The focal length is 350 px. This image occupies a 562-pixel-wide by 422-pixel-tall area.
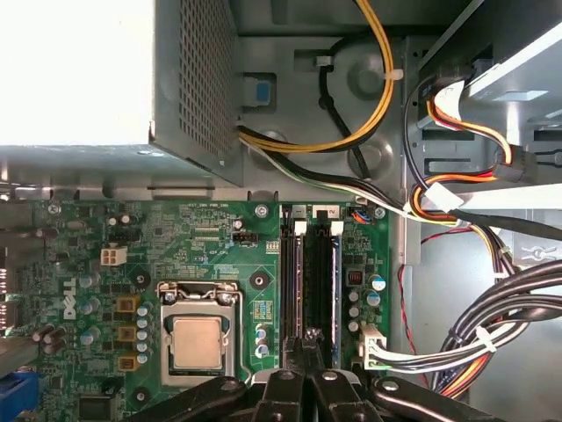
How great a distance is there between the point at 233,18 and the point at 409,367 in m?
0.209

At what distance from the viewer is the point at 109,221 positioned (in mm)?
213

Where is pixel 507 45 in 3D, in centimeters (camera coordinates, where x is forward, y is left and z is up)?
(12.9, -8.6, 6.4)

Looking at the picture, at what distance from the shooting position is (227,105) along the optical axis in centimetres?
17.1

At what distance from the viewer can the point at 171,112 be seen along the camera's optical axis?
8.8cm

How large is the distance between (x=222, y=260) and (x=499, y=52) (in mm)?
174

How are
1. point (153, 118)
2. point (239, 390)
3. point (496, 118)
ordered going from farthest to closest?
1. point (496, 118)
2. point (239, 390)
3. point (153, 118)

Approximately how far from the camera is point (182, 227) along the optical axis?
21.9 centimetres

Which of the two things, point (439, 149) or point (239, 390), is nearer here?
point (239, 390)

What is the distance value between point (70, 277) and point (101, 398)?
7.9 centimetres

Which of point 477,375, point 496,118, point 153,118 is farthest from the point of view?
point 496,118

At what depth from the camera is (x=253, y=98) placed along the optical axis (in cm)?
22.6

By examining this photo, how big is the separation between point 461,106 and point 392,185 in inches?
2.91

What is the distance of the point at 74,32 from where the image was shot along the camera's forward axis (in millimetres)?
75

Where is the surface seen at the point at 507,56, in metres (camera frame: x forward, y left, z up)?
(0.129, -0.086, 0.060)

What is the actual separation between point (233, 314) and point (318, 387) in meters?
0.118

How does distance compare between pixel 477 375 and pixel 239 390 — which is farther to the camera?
pixel 477 375

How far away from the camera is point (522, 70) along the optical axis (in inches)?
4.98

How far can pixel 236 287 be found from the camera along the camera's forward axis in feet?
0.708

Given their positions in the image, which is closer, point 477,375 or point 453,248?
point 477,375

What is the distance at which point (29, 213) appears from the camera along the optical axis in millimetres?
218

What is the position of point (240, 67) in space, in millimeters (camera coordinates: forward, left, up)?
(212, 24, 91)

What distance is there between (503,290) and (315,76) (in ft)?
0.534
